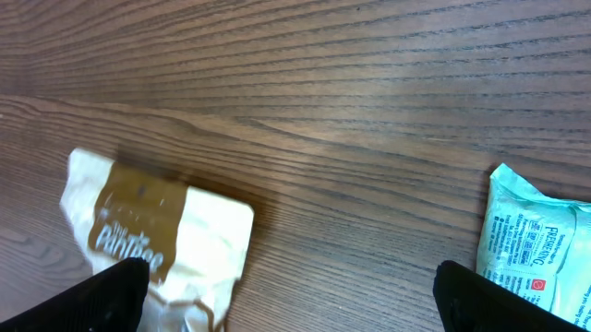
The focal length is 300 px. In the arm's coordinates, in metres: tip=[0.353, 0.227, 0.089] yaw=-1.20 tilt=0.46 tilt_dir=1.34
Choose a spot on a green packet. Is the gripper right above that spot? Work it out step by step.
Green packet: pixel (534, 247)
Going straight down, the gripper lands at: (352, 196)
Offset right in the image ≈ 0.085 m
Offset up in the image ≈ -0.006 m
Image right, in the arm's axes = (cos(yaw), sin(yaw)) = (cos(-1.20), sin(-1.20)) = (0.362, -0.932)
Image up, in the arm's axes = (-sin(yaw), cos(yaw)) = (0.932, 0.362)
Move = offset right * image right + offset up * image up = 0.085 * (0.362, -0.932) + (-0.006) * (0.932, 0.362) = (0.025, -0.081) m
Goal = tip + move = (0.353, 0.227) + (0.025, -0.081) = (0.378, 0.146) m
Length of the move = sqrt(0.025^2 + (-0.081)^2) = 0.085 m
Lined up (within 0.02 m)? 0.085 >= 0.02, so no
